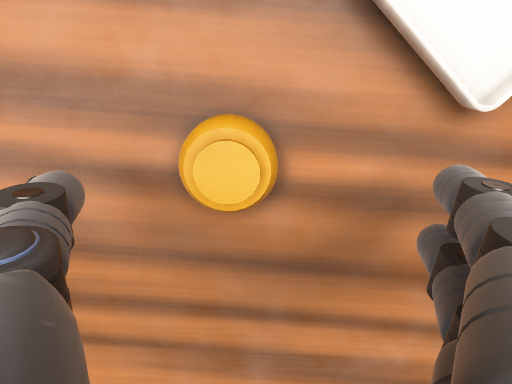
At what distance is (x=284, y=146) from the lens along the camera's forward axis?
0.628ft

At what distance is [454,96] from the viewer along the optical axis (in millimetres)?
174

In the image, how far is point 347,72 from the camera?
6.92 inches

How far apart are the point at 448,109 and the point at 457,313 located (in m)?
0.13

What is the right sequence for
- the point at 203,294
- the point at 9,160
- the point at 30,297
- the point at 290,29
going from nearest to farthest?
the point at 30,297, the point at 290,29, the point at 9,160, the point at 203,294

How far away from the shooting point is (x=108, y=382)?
26.7 cm

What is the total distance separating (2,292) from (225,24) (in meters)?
0.15

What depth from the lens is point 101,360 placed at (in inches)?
10.15

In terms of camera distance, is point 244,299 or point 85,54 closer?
point 85,54

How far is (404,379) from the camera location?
266mm

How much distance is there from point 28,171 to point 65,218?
0.11 m

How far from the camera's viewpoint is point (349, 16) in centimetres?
16.5

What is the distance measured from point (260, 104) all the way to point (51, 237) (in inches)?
4.90

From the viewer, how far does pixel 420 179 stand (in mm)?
199

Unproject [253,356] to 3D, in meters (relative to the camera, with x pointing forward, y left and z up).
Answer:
(0.256, 0.002, -0.129)

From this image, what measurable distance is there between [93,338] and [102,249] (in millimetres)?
82

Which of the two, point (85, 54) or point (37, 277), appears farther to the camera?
point (85, 54)

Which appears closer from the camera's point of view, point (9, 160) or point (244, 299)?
point (9, 160)

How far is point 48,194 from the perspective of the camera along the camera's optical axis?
122mm

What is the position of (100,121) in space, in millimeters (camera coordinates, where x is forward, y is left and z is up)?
(186, 88, 40)

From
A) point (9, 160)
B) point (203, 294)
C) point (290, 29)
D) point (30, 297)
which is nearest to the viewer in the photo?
point (30, 297)

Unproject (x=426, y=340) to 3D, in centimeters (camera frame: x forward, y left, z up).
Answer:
(24.9, -13.0, -11.3)

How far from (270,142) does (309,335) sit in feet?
0.51
